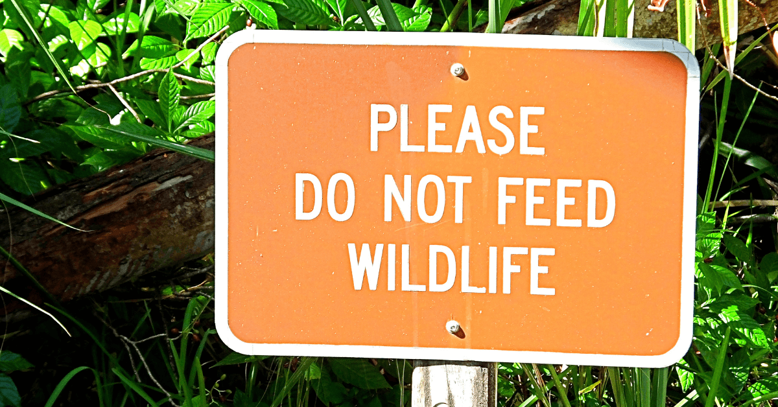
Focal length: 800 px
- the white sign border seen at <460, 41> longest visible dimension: 457mm
